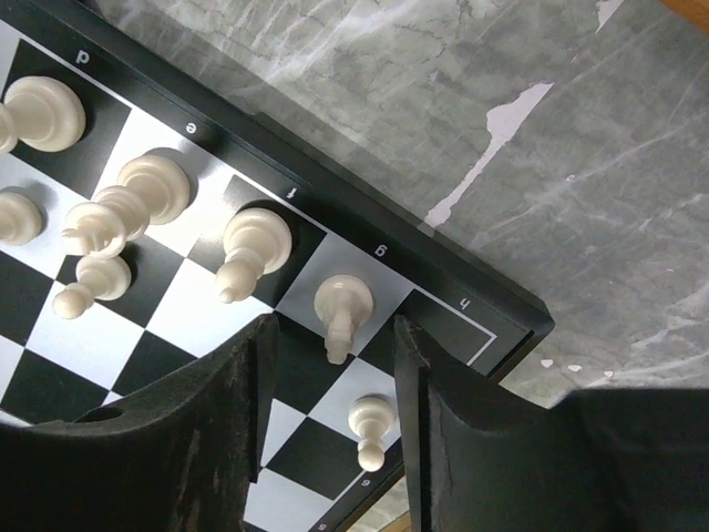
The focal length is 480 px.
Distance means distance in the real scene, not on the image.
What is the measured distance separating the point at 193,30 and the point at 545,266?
0.132 m

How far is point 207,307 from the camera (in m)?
0.154

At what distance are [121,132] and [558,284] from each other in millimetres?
145

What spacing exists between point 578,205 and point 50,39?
15.8cm

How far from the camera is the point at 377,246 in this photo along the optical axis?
0.470ft

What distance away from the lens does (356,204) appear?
0.455 ft

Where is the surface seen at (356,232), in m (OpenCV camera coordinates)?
(0.000, -0.010, 0.141)

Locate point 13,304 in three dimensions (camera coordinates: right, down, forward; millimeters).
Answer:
(-112, 13, 156)

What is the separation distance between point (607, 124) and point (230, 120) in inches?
4.32

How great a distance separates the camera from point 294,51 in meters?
0.137

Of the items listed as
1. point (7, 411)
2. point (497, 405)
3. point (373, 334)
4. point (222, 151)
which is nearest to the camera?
point (497, 405)

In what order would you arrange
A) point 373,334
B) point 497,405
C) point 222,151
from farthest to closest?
point 373,334, point 222,151, point 497,405

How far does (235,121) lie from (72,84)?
0.044m

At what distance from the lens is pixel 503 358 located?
0.159 metres

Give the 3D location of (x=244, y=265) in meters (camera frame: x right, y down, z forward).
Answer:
(-0.027, 0.000, 0.119)

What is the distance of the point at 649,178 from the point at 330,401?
127 millimetres

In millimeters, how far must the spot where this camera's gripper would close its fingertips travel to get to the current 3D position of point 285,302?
18

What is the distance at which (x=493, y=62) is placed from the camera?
0.136 m

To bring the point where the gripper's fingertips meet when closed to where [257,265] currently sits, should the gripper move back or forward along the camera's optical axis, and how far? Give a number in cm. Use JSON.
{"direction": "back", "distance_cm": 2.7}

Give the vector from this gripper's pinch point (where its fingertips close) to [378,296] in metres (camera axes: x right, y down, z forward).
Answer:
(0.013, -0.008, 0.001)

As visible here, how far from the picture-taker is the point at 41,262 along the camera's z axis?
0.150m

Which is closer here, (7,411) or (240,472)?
(240,472)

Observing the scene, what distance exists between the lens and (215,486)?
0.278 ft

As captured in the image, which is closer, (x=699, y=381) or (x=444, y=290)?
(x=444, y=290)

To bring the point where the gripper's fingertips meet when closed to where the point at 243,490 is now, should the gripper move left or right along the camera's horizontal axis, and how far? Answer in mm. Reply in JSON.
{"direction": "left", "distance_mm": 19}

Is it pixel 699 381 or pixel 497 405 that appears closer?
pixel 497 405

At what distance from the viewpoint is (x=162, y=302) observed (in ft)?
0.505
